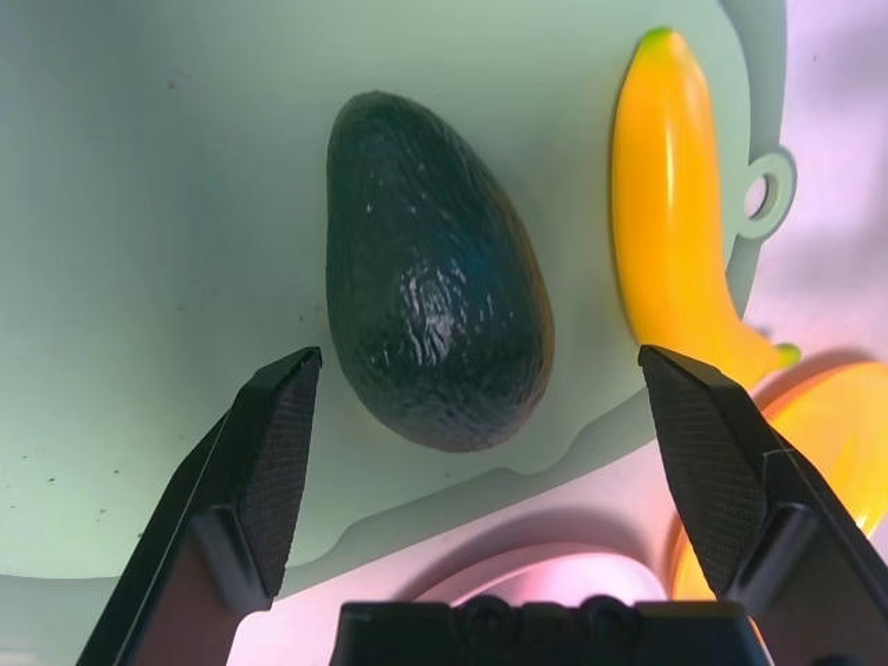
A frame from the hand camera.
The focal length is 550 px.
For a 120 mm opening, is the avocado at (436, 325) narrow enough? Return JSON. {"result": true}
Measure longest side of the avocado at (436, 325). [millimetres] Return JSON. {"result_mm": 88}
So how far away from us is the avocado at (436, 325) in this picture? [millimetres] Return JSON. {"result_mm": 128}
